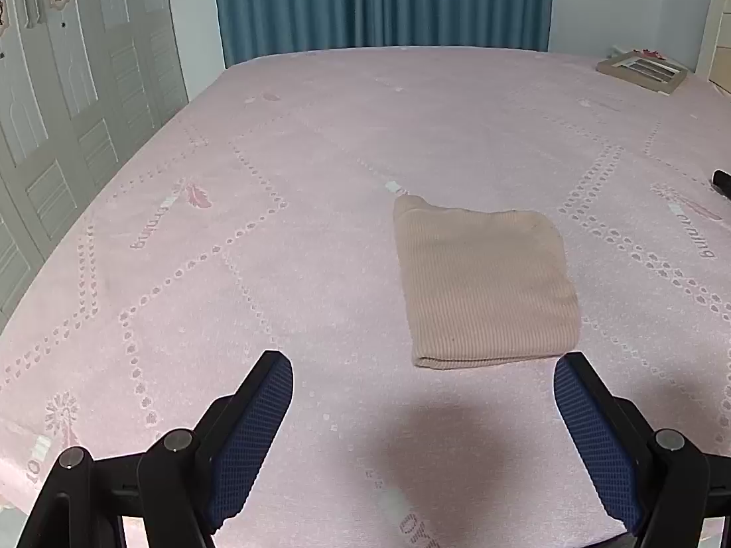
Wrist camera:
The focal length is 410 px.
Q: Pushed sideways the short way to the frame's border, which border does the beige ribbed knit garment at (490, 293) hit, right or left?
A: right
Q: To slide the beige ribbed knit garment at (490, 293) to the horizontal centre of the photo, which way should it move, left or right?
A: left
